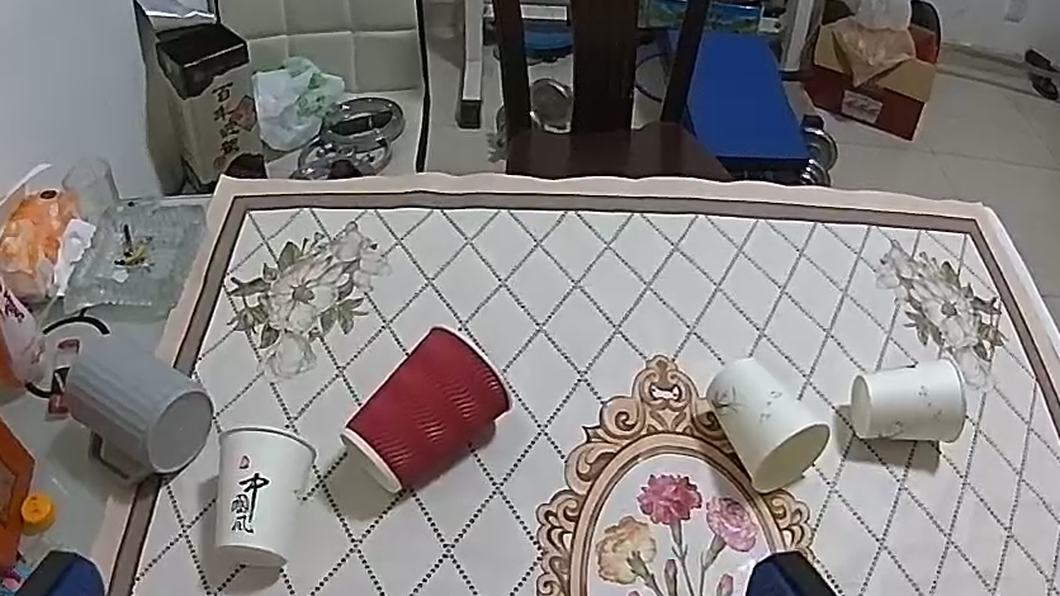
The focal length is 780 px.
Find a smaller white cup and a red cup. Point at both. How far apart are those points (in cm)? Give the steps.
Smaller white cup: pixel (904, 405), depth ≈ 53.8 cm
Red cup: pixel (446, 392), depth ≈ 55.9 cm
Offset in the image plane ≈ 37.0 cm
Depth offset = 55.9 - 53.8 = 2.1 cm
Straight-line distance = sqrt(offset in the image plane^2 + depth offset^2) = sqrt(37.0^2 + 2.1^2) = 37.1 cm
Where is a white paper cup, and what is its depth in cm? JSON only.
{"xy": [777, 439], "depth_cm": 51.5}
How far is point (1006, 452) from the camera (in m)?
0.551
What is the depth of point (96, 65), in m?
1.020
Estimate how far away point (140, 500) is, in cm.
59.6
